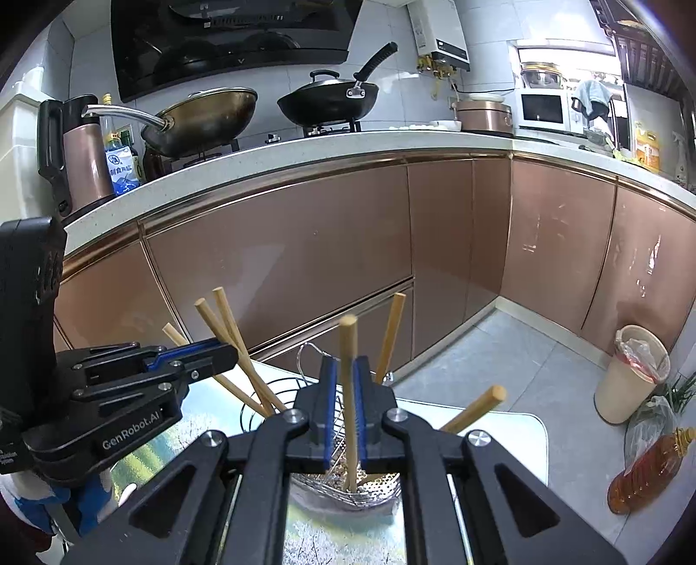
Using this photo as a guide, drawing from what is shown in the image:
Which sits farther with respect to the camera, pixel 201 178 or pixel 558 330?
pixel 558 330

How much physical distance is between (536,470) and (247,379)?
45.1 centimetres

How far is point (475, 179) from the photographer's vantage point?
0.704 meters

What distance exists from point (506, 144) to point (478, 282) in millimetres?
543

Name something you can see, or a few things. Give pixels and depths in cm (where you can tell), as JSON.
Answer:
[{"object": "basket", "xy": [348, 486], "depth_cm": 18.8}, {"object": "oil bottle", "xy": [648, 469]}, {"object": "bin", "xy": [630, 373]}]

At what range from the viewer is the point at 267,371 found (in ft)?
1.403

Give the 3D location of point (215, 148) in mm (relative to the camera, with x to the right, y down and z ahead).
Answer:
(-347, -389, 583)

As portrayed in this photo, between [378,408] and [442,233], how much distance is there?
0.704m

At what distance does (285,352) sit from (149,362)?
1.454ft

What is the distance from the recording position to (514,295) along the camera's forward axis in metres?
1.031

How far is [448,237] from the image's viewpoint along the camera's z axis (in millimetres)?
727

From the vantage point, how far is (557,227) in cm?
73.1

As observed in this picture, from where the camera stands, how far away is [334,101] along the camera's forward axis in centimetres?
58.7

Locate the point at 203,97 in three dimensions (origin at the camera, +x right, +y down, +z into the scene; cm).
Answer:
(-29.7, -41.3, 39.1)

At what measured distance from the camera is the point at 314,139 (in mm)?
418

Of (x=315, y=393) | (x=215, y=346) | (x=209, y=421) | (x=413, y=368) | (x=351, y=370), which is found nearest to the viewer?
(x=315, y=393)

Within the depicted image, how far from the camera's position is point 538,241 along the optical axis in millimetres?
827

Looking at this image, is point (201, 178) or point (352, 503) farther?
point (201, 178)
